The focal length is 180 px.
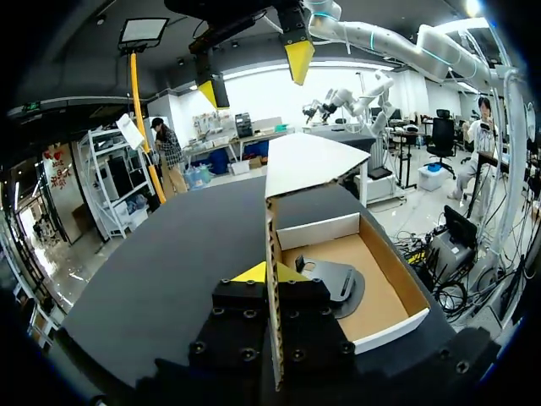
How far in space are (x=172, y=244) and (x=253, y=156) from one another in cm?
421.6

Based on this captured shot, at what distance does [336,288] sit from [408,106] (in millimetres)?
6592

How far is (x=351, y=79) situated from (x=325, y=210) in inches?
213.34

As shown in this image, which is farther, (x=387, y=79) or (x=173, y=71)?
(x=173, y=71)

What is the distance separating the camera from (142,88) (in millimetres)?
2840

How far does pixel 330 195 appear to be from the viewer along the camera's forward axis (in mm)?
426

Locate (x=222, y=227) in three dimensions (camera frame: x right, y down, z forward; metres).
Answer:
(-0.111, 0.065, 0.391)

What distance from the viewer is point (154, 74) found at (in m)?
3.126

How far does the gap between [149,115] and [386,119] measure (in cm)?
537.1

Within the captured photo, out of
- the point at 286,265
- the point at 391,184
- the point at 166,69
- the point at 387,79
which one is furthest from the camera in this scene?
the point at 166,69

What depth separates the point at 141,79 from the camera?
2713 mm

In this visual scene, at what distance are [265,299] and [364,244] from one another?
22.4cm

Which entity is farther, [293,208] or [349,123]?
[349,123]

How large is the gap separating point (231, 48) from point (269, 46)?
3.181ft

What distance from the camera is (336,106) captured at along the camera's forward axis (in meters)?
1.259

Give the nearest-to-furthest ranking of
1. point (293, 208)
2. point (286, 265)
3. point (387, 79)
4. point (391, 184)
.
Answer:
point (286, 265) < point (293, 208) < point (387, 79) < point (391, 184)

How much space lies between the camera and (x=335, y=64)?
3.752 meters

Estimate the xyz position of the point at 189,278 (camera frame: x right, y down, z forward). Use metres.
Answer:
(-0.135, 0.131, 0.250)

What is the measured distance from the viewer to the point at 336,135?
151.2 cm

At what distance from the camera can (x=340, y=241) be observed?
0.265 meters

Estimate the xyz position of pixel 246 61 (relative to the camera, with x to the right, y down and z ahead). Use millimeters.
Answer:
(-643, -3466, 3503)

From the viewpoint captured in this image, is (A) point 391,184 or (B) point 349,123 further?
(B) point 349,123

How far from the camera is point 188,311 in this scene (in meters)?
0.188
